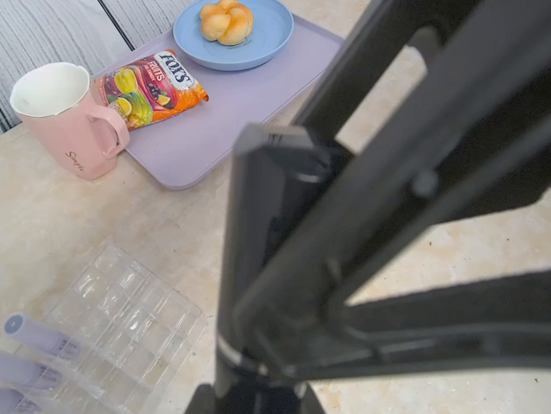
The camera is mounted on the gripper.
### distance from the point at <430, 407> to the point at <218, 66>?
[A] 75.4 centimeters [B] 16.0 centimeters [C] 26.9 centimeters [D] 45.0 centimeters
D

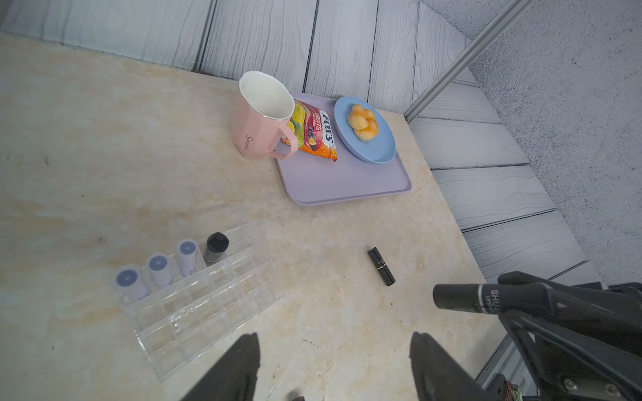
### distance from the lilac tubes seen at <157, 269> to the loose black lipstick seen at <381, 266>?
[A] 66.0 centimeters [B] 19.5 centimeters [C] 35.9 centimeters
C

